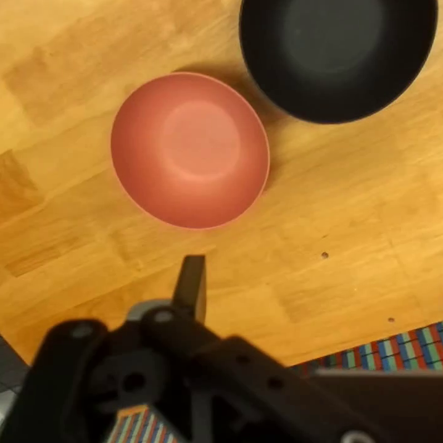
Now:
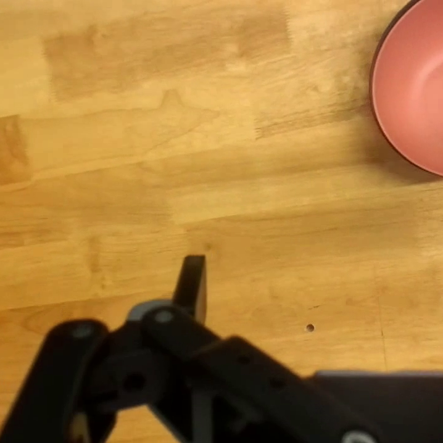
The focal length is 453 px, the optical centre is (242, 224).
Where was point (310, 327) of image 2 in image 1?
[324, 254]
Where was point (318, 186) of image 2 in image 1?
[293, 131]
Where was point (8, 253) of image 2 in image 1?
[53, 264]
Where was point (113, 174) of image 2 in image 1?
[110, 175]
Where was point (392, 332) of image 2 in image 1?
[399, 239]
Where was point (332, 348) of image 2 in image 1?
[350, 266]
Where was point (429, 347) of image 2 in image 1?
[437, 243]
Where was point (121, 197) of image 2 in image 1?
[124, 192]
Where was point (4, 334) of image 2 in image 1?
hidden
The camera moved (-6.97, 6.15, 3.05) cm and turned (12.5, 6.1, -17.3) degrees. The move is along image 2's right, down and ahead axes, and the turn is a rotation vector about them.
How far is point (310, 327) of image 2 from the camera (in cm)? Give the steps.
Match in image 1: (324, 254)
Lens distortion: small
Corrected for the turn = (324, 254) rotated by (-12.5, -6.1, 17.3) degrees = (250, 371)
Parallax in x = 250 - 310 = -60 px
Pixels from centre = 250 - 242 = 8 px
Depth = (focal length · move right - pixels from centre · move ahead) / parallax = (453 · (-6.97) - 8 · 3.05) / (-60) = (-3157.41 - 24.4) / (-60) = -3181.81 / (-60) = 53.0 cm
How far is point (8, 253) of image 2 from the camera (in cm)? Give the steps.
Match in image 1: (53, 264)
Lens distortion: small
Corrected for the turn = (53, 264) rotated by (-12.5, -6.1, 17.3) degrees = (-32, 299)
Parallax in y = 299 - 253 = 46 px
Pixels from centre = 299 - 224 = 75 px
Depth = (focal length · move down - pixels from centre · move ahead) / parallax = (453 · 6.15 - 75 · 3.05) / 46 = (2785.95 - 228.75) / 46 = 2557.2 / 46 = 55.6 cm
